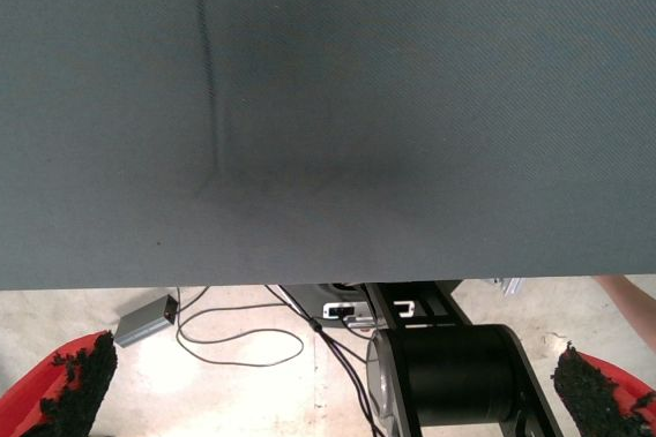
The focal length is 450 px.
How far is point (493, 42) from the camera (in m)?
0.174
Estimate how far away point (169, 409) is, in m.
1.904
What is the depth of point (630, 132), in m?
0.200
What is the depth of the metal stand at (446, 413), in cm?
50.7
